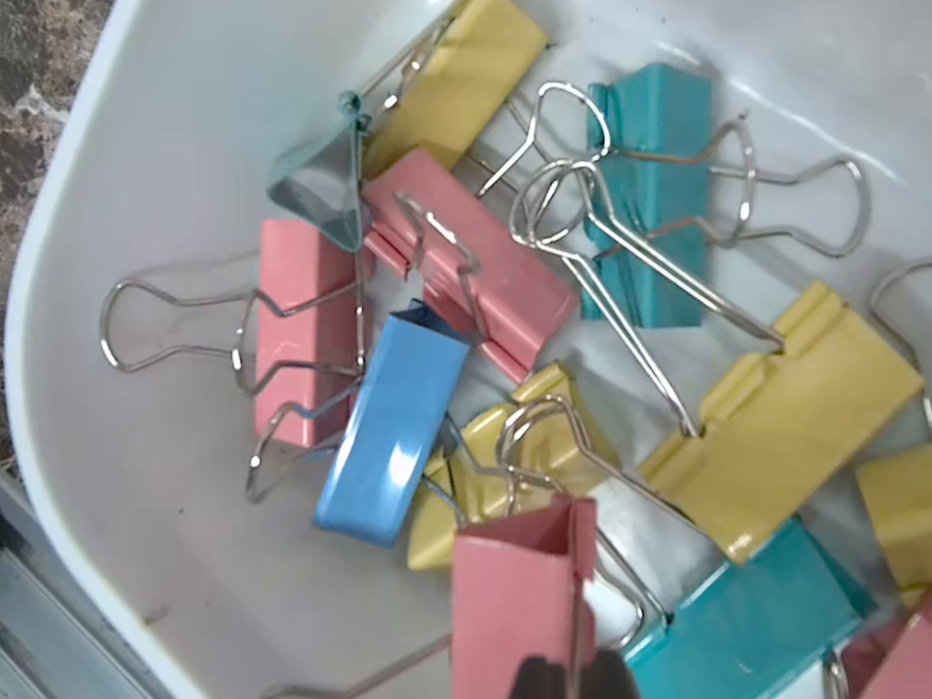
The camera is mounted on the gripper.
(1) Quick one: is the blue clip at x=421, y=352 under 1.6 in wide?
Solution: Yes.
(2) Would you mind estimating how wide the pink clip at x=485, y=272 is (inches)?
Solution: Roughly 1.0 in.
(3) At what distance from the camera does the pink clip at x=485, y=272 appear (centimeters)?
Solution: It's about 15.4 cm away.
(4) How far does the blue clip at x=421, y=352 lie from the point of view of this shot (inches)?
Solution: I'd say 6.3 in.
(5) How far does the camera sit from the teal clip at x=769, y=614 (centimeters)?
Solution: Its depth is about 14.4 cm.
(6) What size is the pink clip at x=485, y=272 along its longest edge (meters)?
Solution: close to 0.051 m
